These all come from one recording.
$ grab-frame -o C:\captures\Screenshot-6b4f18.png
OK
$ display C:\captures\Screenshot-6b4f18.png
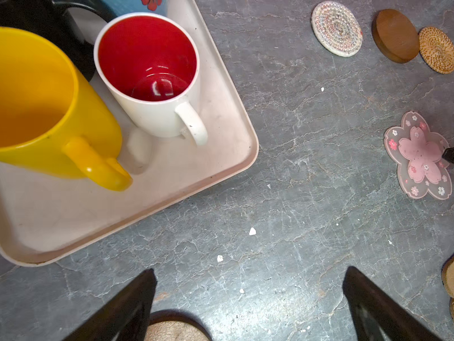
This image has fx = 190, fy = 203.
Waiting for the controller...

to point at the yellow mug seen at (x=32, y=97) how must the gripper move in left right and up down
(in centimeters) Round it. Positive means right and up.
(-19, 6)

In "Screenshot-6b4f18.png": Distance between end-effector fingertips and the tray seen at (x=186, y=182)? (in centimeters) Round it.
16

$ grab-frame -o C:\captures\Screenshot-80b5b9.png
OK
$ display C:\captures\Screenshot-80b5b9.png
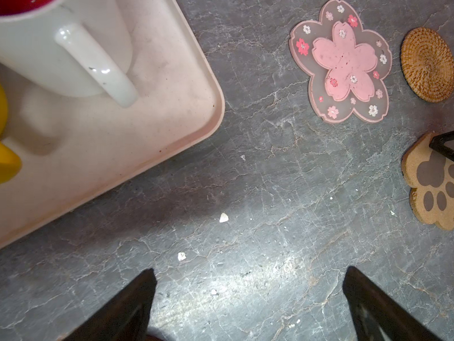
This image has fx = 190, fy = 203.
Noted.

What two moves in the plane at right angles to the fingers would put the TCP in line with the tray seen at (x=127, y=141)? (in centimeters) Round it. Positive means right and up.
(-10, 3)

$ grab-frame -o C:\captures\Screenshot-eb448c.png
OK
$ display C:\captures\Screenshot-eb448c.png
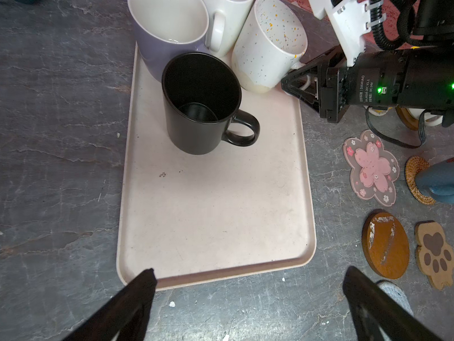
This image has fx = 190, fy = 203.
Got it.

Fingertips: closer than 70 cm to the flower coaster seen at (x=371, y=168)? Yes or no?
Yes.

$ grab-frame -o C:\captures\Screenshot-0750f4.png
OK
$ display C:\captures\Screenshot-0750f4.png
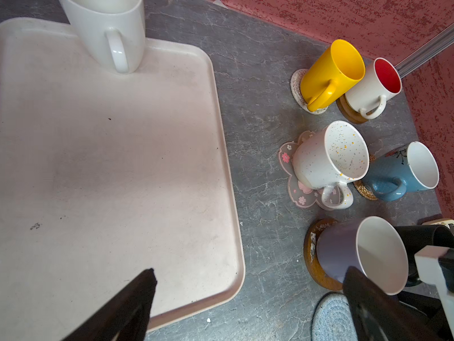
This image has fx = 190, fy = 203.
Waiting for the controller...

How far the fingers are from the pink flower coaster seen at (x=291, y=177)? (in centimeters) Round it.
28

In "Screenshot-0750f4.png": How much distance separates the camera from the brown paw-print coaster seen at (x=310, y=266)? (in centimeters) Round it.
31

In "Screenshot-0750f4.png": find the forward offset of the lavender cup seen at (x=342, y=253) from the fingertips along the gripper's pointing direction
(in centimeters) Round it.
13

